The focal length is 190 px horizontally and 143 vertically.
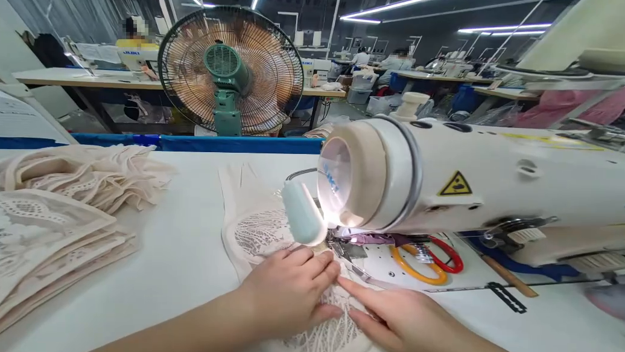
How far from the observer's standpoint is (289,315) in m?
0.16

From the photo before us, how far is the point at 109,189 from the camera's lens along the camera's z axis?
0.803 ft

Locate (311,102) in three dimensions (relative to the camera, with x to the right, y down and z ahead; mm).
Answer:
(-24, -909, 1850)

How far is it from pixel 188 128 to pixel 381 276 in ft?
7.41

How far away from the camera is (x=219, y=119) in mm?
587

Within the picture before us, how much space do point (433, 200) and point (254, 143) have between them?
0.60 meters

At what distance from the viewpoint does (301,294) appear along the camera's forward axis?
7.14 inches

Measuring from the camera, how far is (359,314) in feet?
0.68

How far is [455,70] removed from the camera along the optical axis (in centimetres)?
317.7

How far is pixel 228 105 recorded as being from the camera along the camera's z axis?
1.870ft

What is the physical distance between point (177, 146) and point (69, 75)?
1434 millimetres

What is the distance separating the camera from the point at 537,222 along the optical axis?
5.89 inches

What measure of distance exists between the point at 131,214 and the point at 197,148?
1.243ft

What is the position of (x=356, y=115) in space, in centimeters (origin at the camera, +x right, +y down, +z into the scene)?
(76.9, -147.5, 371.9)

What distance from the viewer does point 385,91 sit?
4.31m

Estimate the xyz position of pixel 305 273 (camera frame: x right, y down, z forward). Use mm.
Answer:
(-9, 144, 206)

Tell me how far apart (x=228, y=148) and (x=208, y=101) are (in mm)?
226
